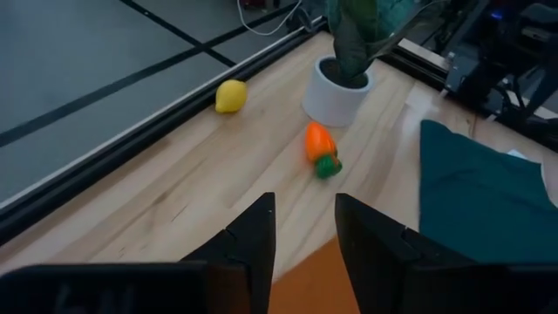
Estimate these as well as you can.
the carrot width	0.04 m.
